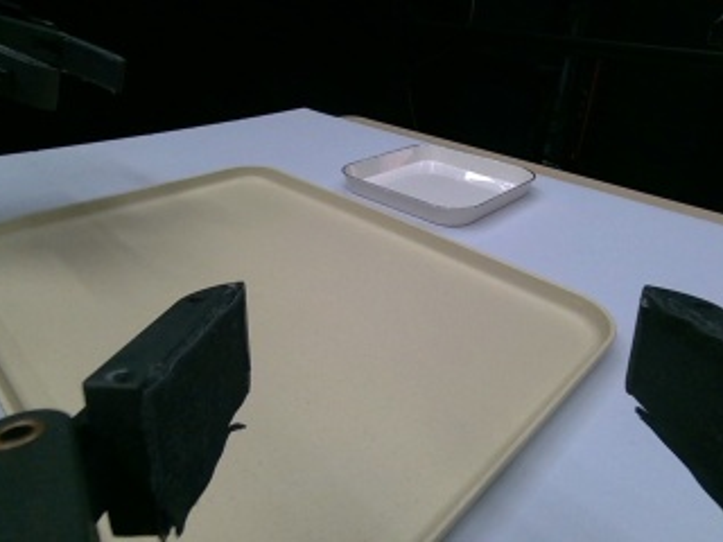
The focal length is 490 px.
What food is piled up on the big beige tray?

None, the beige tray is empty

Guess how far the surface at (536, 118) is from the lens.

Roughly 155.0 centimeters.

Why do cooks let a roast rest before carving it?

So it keeps more of its juices

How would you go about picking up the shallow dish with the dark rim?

Grip it by one of its raised sides and keep it level as you lift.

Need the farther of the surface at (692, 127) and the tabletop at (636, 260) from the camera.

Probably the surface at (692, 127).

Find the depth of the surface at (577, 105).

The depth is 156.3 centimeters.

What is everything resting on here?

A pale, flat tabletop

